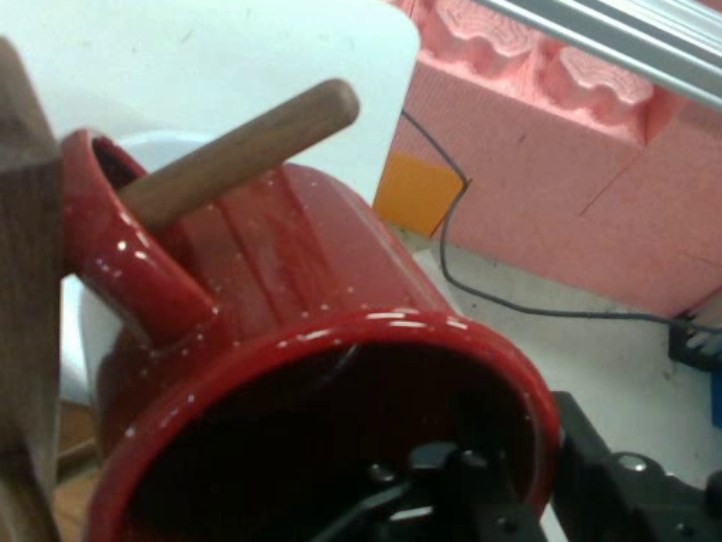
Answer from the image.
distance to pixel (638, 343) minus distance to the aluminium frame rail at (605, 2) (inches): 18.8
pixel (717, 439) vs pixel (207, 76) farther: pixel (717, 439)
farther item, pixel (399, 40) vs pixel (508, 325): pixel (508, 325)
